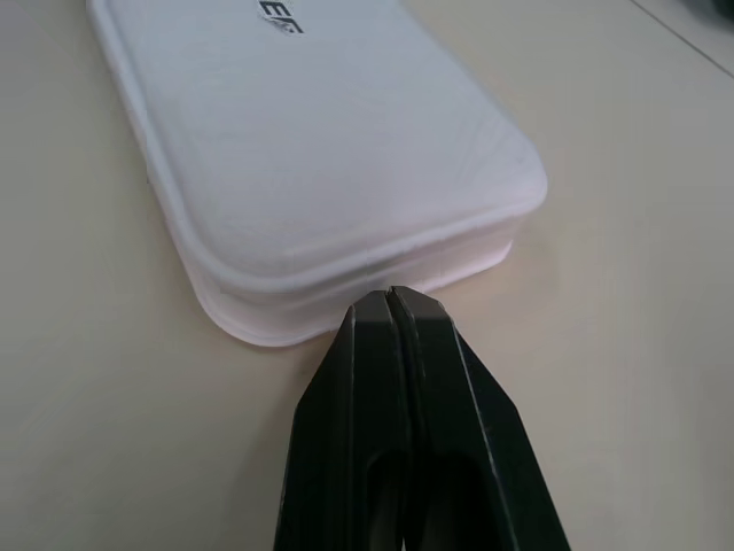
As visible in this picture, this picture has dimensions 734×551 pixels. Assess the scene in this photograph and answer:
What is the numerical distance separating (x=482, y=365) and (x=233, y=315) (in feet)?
0.163

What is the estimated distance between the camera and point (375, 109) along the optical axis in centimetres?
10.8

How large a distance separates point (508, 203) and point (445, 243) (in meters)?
0.018

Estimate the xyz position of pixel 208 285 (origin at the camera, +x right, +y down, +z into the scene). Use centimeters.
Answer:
(-2.9, 0.2, 8.6)

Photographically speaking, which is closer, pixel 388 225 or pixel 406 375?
pixel 406 375

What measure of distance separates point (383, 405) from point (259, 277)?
0.033 m

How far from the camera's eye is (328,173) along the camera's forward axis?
9.3 centimetres

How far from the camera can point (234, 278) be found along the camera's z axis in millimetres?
79

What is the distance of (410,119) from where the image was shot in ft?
0.354

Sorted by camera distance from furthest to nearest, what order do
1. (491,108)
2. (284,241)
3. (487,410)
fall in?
(491,108)
(284,241)
(487,410)

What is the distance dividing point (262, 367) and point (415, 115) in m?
0.070

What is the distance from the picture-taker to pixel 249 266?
79 millimetres

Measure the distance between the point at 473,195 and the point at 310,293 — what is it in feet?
0.136

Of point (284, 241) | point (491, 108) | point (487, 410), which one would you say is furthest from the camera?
point (491, 108)

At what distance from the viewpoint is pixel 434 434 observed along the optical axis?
5.6cm

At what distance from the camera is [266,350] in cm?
10.1

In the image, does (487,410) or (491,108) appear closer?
(487,410)

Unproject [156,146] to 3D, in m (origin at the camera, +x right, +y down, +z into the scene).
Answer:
(-0.043, -0.027, 0.094)

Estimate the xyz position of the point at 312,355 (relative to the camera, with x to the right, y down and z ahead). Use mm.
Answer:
(-11, 18, 101)

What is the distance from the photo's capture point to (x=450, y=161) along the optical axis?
10.2 cm

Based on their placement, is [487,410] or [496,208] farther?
[496,208]

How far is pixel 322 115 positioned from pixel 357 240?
3.6 centimetres

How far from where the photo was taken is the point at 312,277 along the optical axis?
81mm
